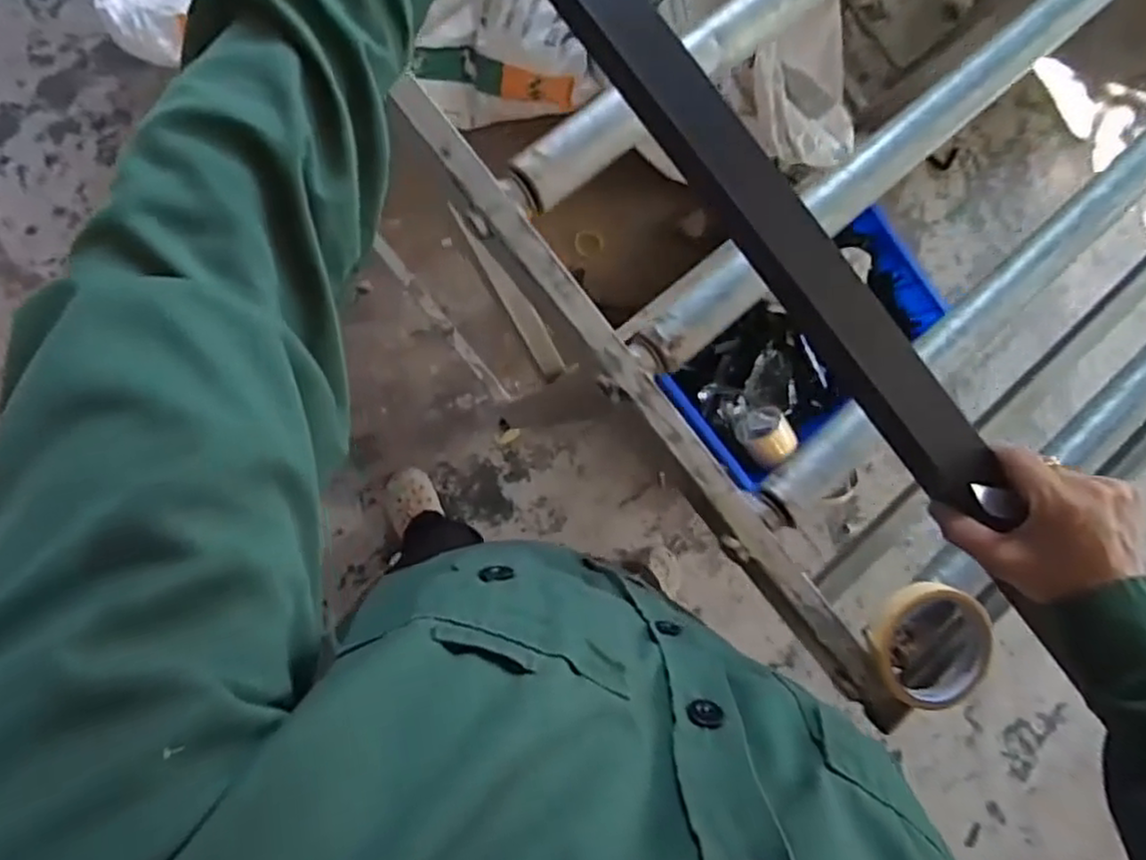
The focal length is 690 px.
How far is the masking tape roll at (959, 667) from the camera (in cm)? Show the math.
Endpoints: (931, 581), (931, 710)
Real size ≈ 9.7 cm
Size in pixels = 710 - 581 = 129 px
Distance from the camera = focal length × real size / size in pixels = 690 × 9.7 / 129 = 51.9 cm
